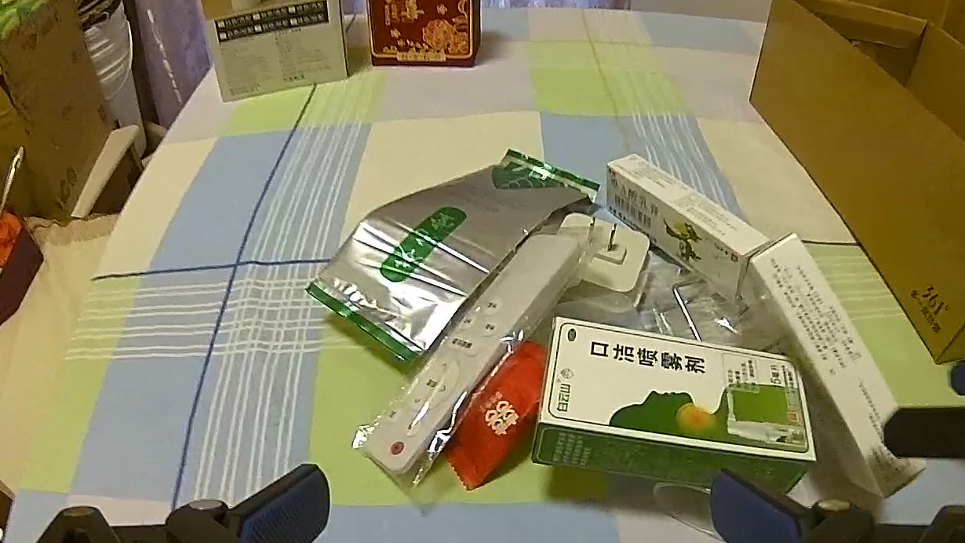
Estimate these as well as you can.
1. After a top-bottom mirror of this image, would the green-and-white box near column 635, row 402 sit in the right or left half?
right
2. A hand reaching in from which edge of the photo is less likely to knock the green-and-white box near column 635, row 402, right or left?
left
